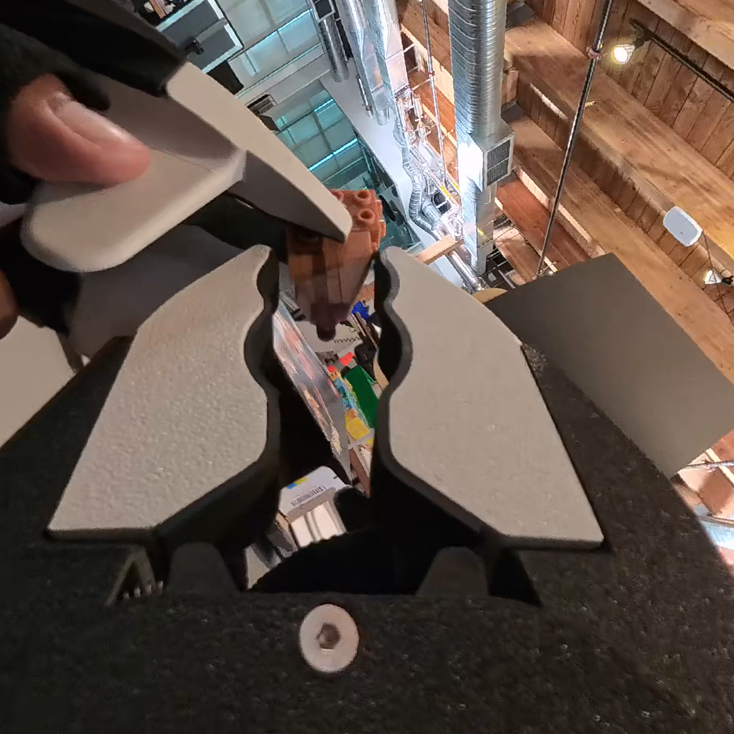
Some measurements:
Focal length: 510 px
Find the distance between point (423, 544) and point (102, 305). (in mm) roughly 110 mm
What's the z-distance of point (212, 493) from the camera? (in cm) I'd say 6.9 cm.
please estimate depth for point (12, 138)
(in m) 0.088 m from the camera.
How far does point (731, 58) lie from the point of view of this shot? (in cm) The depth is 231.7 cm.
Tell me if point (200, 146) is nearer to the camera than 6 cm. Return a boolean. False
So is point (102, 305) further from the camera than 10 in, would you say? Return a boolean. False
